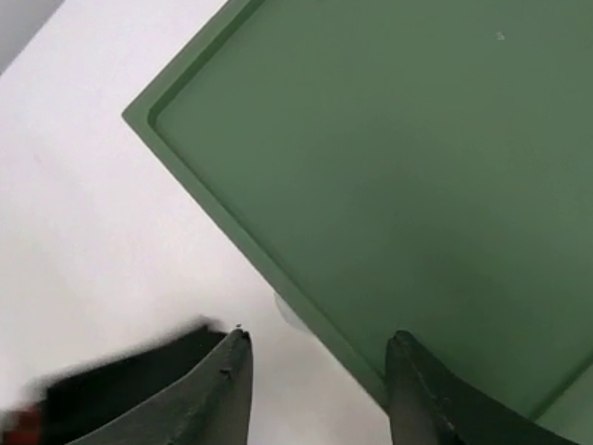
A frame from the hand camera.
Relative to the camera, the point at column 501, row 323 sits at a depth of 14 centimeters.
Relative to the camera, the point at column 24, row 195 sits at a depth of 56 centimeters.
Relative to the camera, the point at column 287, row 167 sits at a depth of 18 centimeters.
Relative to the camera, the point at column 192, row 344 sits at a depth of 25 centimeters.
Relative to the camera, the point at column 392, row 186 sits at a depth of 17 centimeters.
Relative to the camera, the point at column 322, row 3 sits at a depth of 20 centimeters.
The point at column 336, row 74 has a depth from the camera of 19 centimeters.
